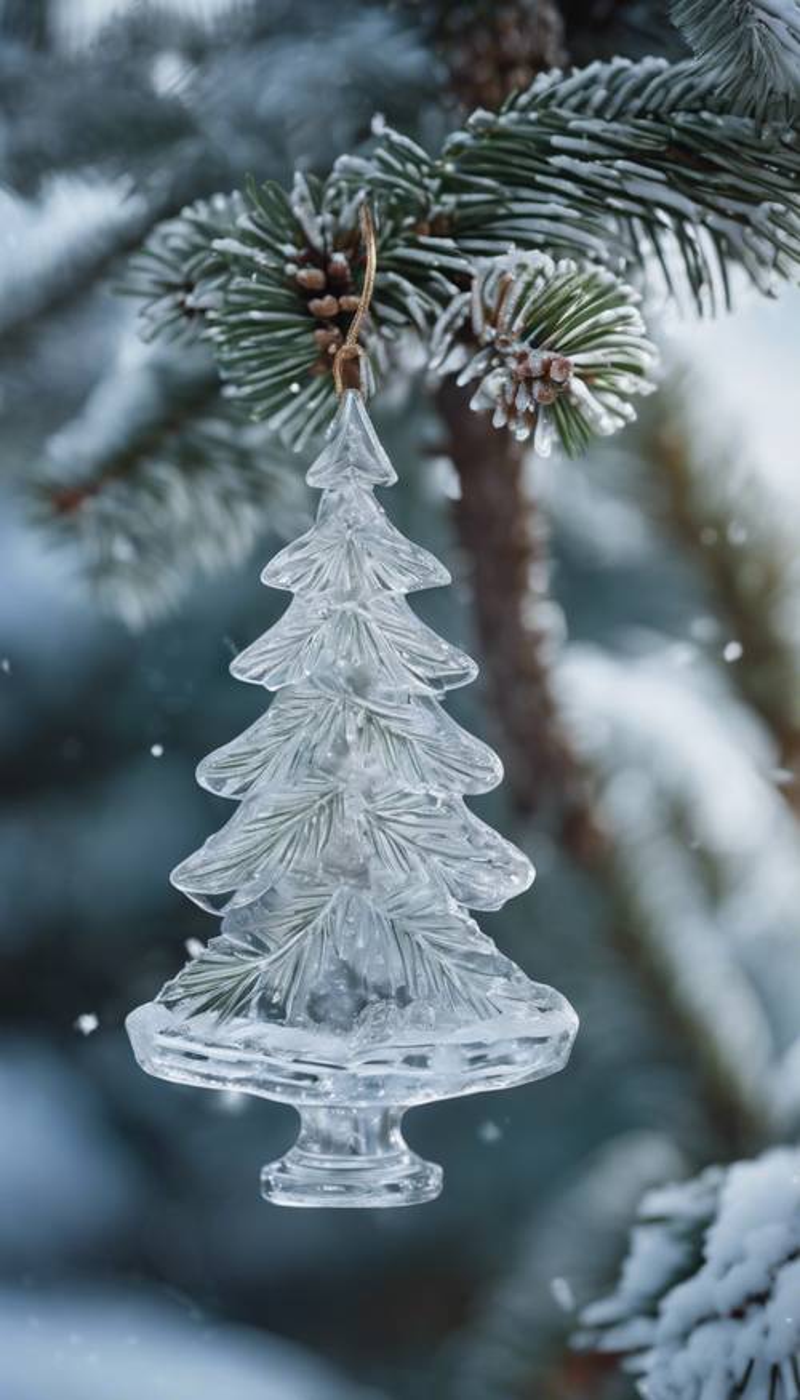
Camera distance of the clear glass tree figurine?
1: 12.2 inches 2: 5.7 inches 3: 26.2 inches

1

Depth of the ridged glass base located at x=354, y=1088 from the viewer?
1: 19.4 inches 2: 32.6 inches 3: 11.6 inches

3

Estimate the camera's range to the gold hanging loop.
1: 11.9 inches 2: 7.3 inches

1

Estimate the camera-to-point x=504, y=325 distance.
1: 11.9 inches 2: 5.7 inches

1

